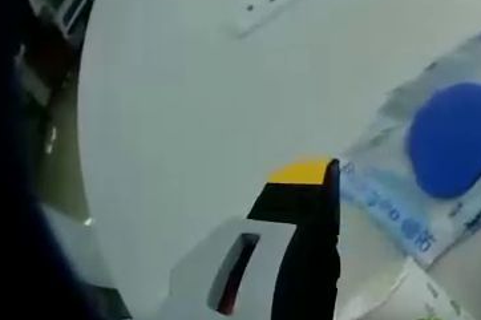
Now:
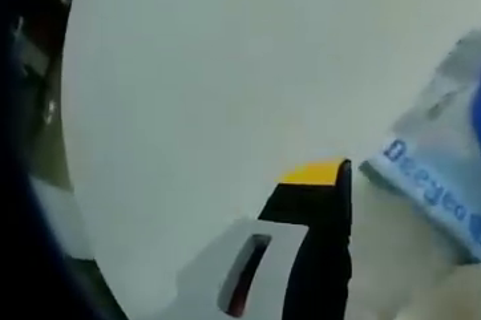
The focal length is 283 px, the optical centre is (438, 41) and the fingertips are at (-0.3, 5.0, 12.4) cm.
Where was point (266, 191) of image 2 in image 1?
[254, 193]
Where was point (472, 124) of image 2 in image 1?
[406, 151]
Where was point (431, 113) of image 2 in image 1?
[373, 143]
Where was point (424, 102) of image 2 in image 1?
[368, 135]
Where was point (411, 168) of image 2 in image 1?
[359, 182]
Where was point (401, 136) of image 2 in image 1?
[351, 159]
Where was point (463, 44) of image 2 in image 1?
[399, 91]
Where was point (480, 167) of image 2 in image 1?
[413, 183]
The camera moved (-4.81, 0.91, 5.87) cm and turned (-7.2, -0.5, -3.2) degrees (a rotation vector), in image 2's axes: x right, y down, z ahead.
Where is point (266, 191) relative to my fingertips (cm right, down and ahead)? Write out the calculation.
Same point in image 1: (254, 193)
Lens distortion: too large to triangulate
Depth ≈ 13.9 cm
Right of the camera ≈ -11.2 cm
Down from the camera ≈ 9.8 cm
From the fingertips = (right, down, depth) - fingertips = (-11.2, 9.8, 13.9) - (-0.3, 5.0, 12.4) = (-10.9, 4.8, 1.5) cm
Between the fingers? no
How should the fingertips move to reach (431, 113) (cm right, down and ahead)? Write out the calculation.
Same point in image 1: (373, 143)
Lens distortion: small
With the camera's turn undone = (373, 143) rotated by (7.2, 0.5, 3.2) degrees = (373, 101)
Parallax in x = 373 - 431 = -58 px
Pixels from centre = 373 - 438 = -65 px
Depth = (focal length · move right - pixels from centre · move ahead) / parallax = (283 · (-4.81) - (-65) · 5.87) / (-58) = (-1361.23 - (-381.55)) / (-58) = -979.68 / (-58) = 16.9 cm
Right of the camera = (x - centre x) · depth / focal length = (431 - 438) · 16.9 / 283 = -0.4 cm
Down from the camera = (y - centre y) · depth / focal length = (113 - 41) · 16.9 / 283 = 4.3 cm
From the fingertips = (right, down, depth) - fingertips = (-0.4, 4.3, 16.9) - (-0.3, 5.0, 12.4) = (-0.1, -0.7, 4.5) cm
Between the fingers? no
